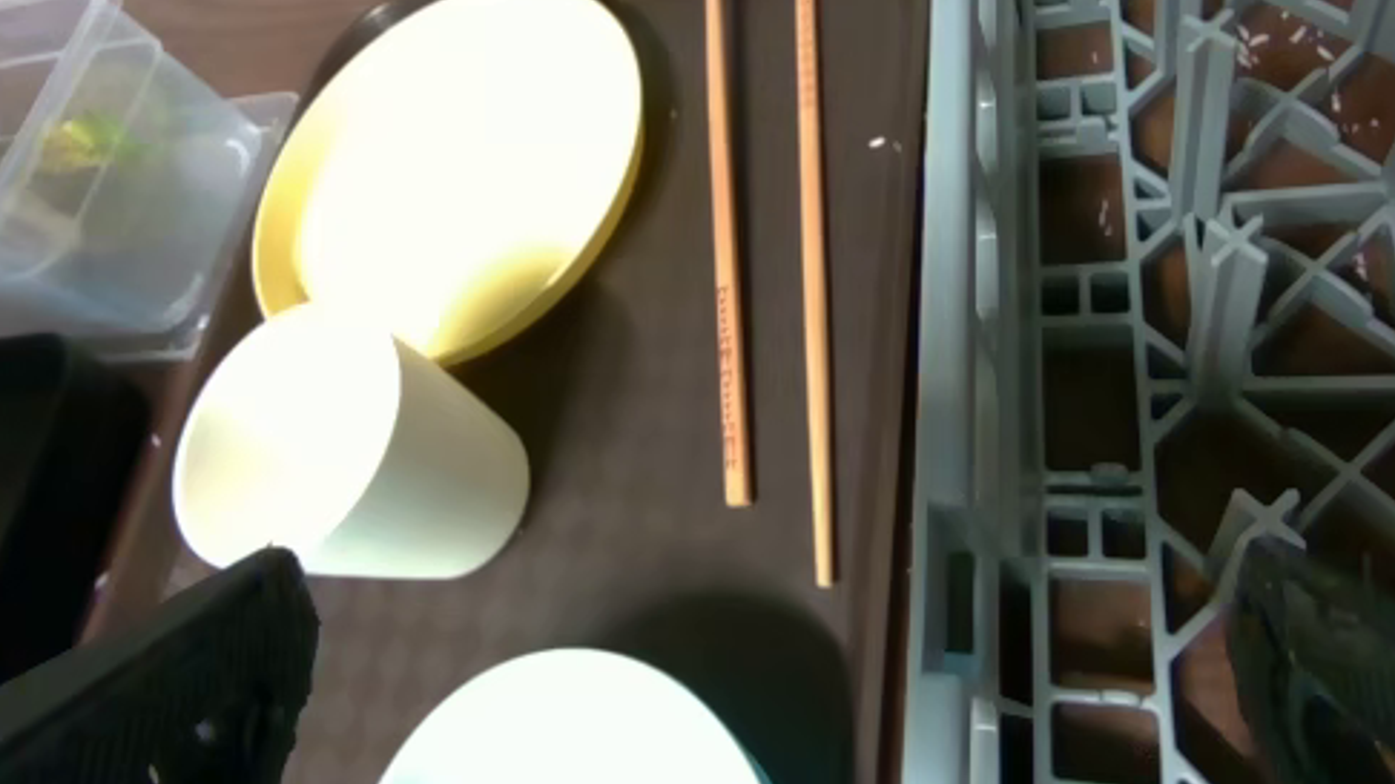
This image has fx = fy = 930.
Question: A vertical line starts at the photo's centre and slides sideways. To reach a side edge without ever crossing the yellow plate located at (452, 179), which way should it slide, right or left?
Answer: right

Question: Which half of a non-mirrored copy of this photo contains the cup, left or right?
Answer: left

